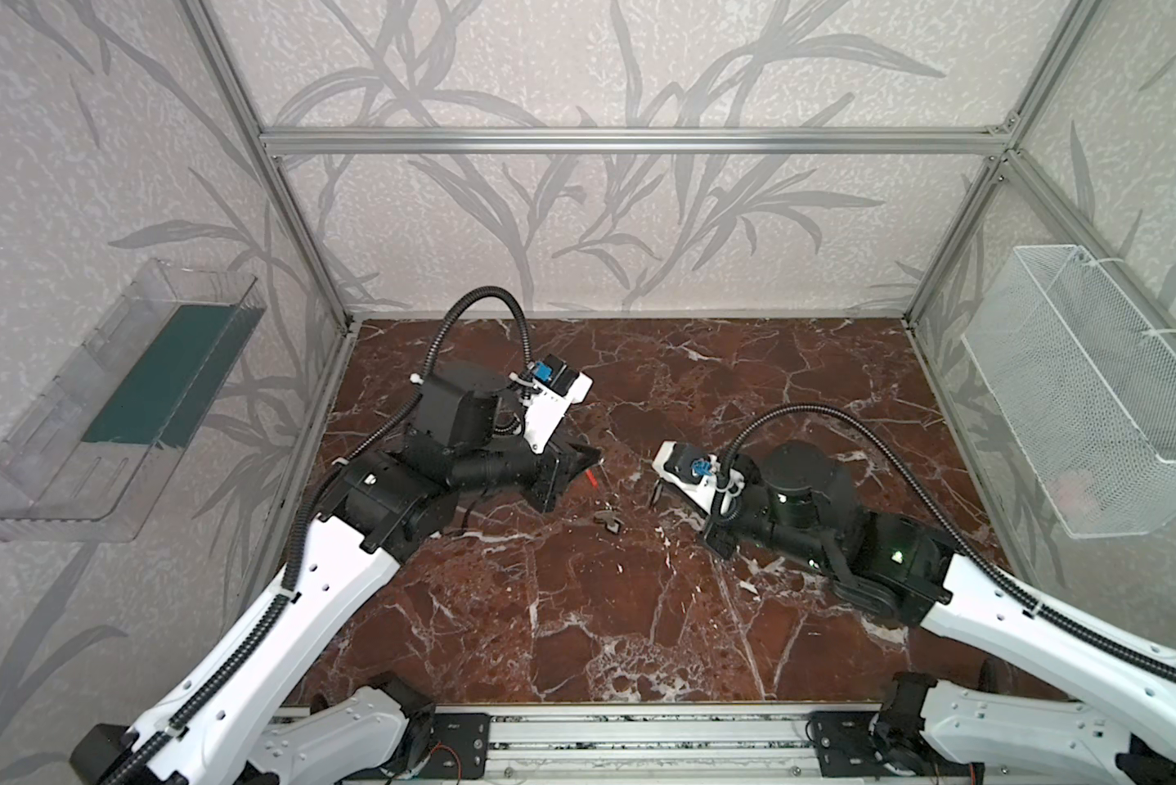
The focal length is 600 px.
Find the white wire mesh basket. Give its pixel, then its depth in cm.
(1114, 450), 78.2 cm
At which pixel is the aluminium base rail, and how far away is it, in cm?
(746, 746), 76.0 cm
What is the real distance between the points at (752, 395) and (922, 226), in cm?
45.5
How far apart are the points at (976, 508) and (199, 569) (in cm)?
118.1
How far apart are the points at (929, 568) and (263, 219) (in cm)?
107.7
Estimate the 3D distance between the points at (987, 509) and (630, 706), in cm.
67.5
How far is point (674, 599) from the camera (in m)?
0.88
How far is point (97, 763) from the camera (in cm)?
37.5
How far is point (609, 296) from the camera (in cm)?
125.1
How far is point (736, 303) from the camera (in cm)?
127.5
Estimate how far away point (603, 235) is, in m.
1.14
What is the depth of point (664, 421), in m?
1.08
